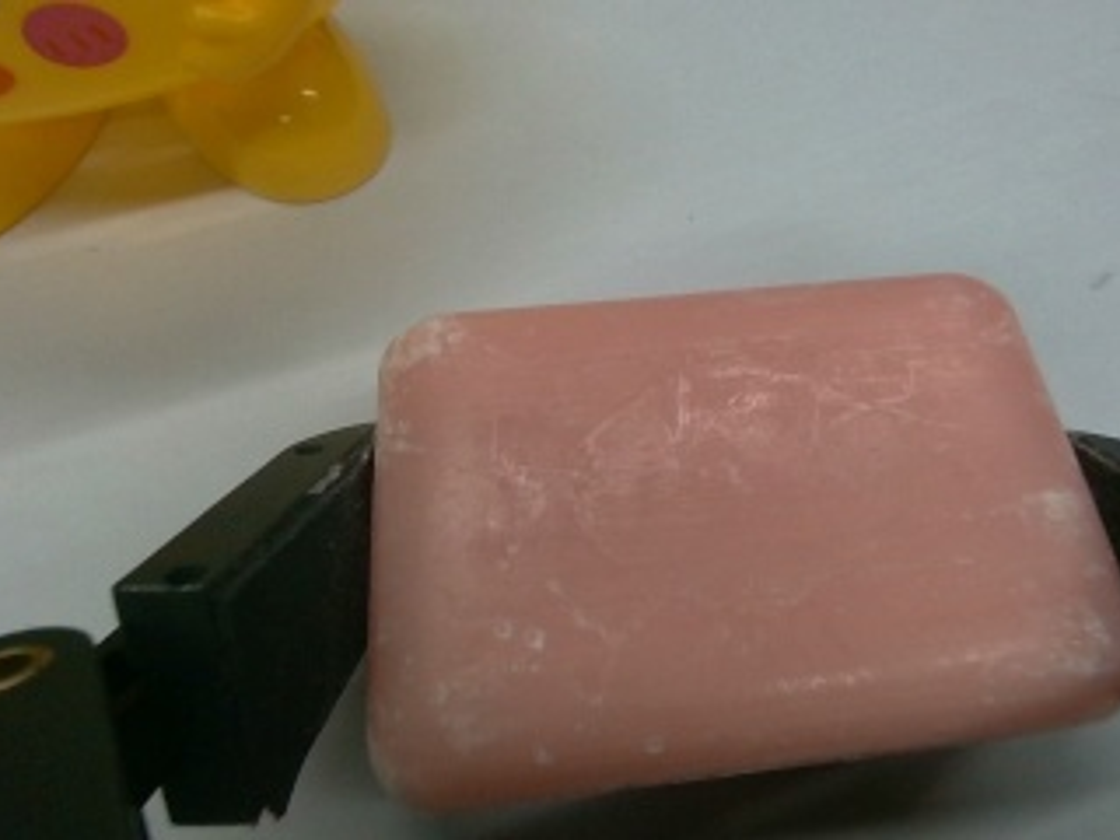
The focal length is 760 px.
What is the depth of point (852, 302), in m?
0.083
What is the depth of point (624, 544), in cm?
7.1
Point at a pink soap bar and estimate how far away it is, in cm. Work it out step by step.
Location: (743, 558)
Opposite edges: (377, 570), (1087, 494)
Span in pixels = sqrt((1087 - 377)^2 + (570 - 494)^2) = 714 px
Real span: about 6.9 cm
Distance from the camera = focal length * real span / span in pixels = 760 * 6.9 / 714 = 7.3 cm
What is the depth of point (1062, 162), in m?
0.137
